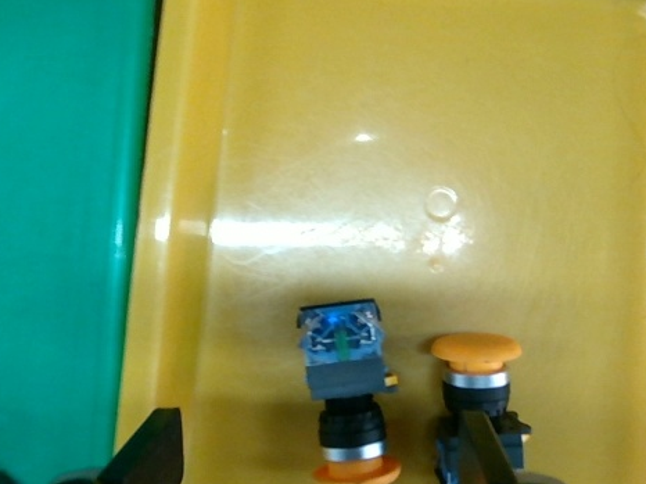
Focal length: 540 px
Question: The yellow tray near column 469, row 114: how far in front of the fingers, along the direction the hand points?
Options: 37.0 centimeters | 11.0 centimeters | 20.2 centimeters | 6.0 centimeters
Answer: 11.0 centimeters

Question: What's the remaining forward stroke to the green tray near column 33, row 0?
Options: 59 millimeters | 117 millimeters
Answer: 117 millimeters

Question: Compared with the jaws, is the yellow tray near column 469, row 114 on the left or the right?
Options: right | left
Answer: right

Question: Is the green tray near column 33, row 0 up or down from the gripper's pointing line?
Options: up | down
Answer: up

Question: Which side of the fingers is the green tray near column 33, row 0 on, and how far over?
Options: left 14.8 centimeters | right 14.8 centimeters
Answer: left 14.8 centimeters

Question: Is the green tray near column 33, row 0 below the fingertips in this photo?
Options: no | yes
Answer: no

